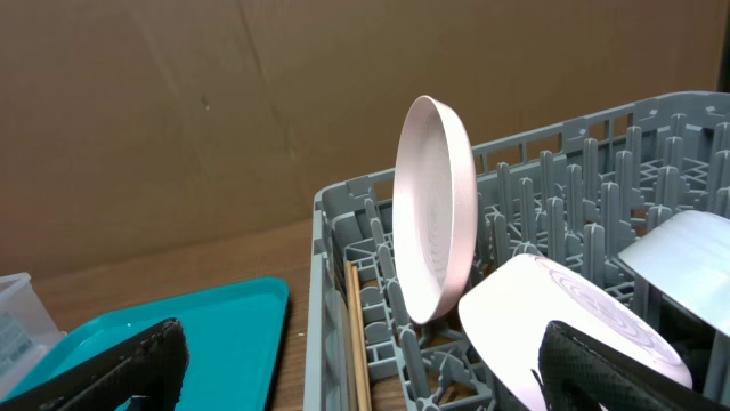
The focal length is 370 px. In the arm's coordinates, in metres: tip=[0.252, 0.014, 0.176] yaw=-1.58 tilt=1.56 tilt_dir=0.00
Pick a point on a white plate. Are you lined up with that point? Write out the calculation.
White plate: at (435, 186)
Going straight down, the gripper lands: below the picture
Gap right in the picture: about 0.045 m
Gap up in the picture: about 0.212 m
Picture right, in the arm's axes = (cos(yaw), sin(yaw)) = (cos(-1.58), sin(-1.58)) = (-0.009, -1.000)
Picture up, in the arm's axes = (-sin(yaw), cos(yaw)) = (1.000, -0.009)
Move = gap right * picture right + gap up * picture up = 0.045 * (-0.009, -1.000) + 0.212 * (1.000, -0.009) = (0.212, -0.047) m
Goal = tip + move = (0.252, 0.014) + (0.212, -0.047) = (0.464, -0.033) m
Length of the move = sqrt(0.212^2 + (-0.047)^2) = 0.217 m
Lined up (within 0.02 m)? 0.217 >= 0.02, so no
